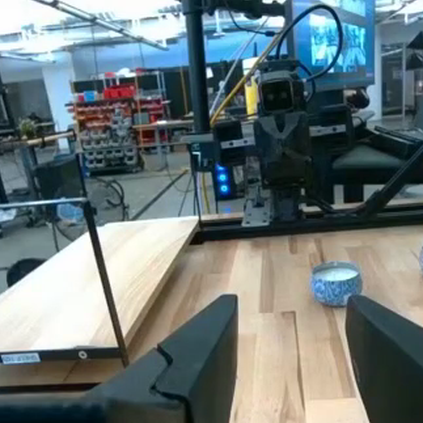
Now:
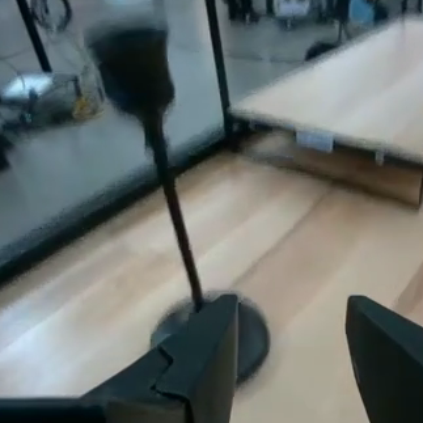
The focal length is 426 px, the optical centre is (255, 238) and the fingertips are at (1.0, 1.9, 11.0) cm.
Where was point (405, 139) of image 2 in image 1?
[99, 336]
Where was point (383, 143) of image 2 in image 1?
[81, 345]
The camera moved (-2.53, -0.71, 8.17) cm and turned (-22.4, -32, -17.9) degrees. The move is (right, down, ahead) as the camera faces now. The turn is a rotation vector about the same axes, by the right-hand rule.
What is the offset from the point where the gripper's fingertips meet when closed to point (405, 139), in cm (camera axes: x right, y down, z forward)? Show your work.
Match in image 1: (99, 336)
Lens distortion: small
Corrected for the turn = (99, 336) rotated by (22.4, 32, 17.9) degrees = (349, 152)
Disparity in x = 349 − 405 = -56 px
Pixels from centre = 349 − 255 = 94 px
Depth = (focal length × move right − pixels from centre × move ahead) ÷ disparity = (426 × (-2.53) − 94 × 8.17) ÷ (-56) = (-1077.78 − 767.98) ÷ (-56) = -1845.76 ÷ (-56) = 33.0 cm
Right of the camera = (x − centre x) × depth ÷ focal length = (405 − 255) × 33.0 ÷ 426 = 11.6 cm
Down from the camera = (y − centre y) × depth ÷ focal length = (139 − 238) × 33.0 ÷ 426 = -7.7 cm
Offset = (right, down, depth) − fingertips = (11.6, -7.7, 33.0) − (1.0, 1.9, 11.0) = (10.6, -9.6, 22.0) cm
Would the fingertips close on that exact spot? no
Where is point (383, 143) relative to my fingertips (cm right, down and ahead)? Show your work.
Match in image 1: (81, 345)
Lens distortion: small
Corrected for the turn = (81, 345) rotated by (22.4, 32, 17.9) degrees = (331, 155)
Disparity in x = 331 − 383 = -52 px
Pixels from centre = 331 − 255 = 76 px
Depth = (focal length × move right − pixels from centre × move ahead) ÷ disparity = (426 × (-2.53) − 76 × 8.17) ÷ (-52) = (-1077.78 − 620.92) ÷ (-52) = -1698.7 ÷ (-52) = 32.7 cm
Right of the camera = (x − centre x) × depth ÷ focal length = (383 − 255) × 32.7 ÷ 426 = 9.8 cm
Down from the camera = (y − centre y) × depth ÷ focal length = (143 − 238) × 32.7 ÷ 426 = -7.3 cm
Offset = (right, down, depth) − fingertips = (9.8, -7.3, 32.7) − (1.0, 1.9, 11.0) = (8.8, -9.2, 21.7) cm
Would the fingertips close on that exact spot? no
